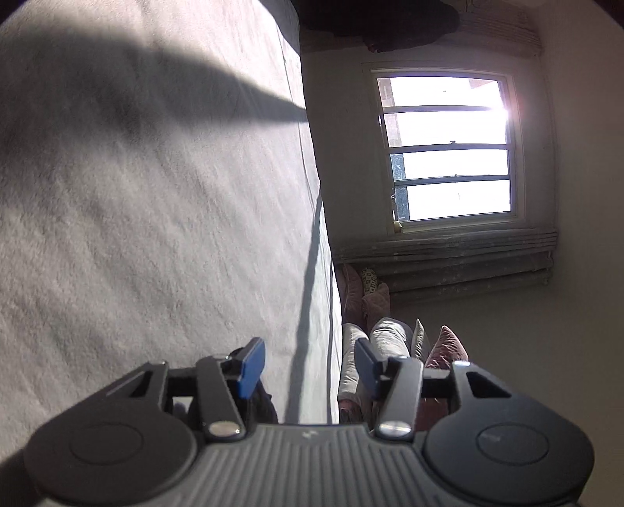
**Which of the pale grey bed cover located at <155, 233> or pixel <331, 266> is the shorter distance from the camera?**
The pale grey bed cover located at <155, 233> sits closer.

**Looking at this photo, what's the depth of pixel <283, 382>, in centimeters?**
Somewhere near 31.3 centimeters.

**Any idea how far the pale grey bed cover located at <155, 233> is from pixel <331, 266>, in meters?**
About 1.174 meters apart.

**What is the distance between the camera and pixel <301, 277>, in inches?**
Roughly 20.4 inches from the viewpoint.

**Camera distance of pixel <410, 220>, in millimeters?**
Somewhere near 2423 millimeters.

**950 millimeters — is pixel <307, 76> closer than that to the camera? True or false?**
false

